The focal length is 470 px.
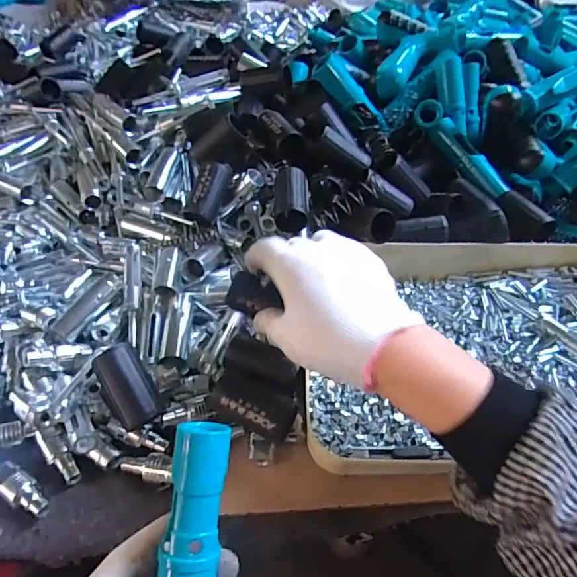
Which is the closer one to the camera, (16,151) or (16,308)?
(16,308)

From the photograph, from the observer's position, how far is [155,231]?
1.634ft

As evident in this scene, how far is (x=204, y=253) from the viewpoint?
46.4 cm

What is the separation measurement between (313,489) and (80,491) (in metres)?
0.174

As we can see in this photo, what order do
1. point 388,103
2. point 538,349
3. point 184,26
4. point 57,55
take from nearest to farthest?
point 538,349 → point 388,103 → point 57,55 → point 184,26

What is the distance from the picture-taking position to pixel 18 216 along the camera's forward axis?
54.2 cm

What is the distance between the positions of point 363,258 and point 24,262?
369 mm

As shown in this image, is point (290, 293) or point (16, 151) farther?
point (16, 151)

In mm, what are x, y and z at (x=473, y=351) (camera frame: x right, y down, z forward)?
(165, 56, 416)

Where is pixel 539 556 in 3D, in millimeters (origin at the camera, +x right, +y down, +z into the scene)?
(133, 141, 246)

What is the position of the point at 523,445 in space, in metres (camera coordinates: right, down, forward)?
(0.120, 0.080, 0.238)

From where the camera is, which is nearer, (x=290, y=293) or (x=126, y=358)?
(x=290, y=293)

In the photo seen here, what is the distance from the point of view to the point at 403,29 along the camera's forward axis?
2.053ft

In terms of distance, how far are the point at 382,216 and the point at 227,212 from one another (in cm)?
17.3

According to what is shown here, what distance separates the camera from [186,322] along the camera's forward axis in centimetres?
41.5

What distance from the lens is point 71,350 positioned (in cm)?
40.4

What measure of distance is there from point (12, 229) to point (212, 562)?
44.3 cm

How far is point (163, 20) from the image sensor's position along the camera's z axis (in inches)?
35.84

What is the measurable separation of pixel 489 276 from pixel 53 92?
651mm

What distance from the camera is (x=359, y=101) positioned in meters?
0.547

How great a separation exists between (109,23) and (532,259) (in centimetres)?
87.9

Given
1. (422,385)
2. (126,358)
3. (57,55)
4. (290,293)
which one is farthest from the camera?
(57,55)

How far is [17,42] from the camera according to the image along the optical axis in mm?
870
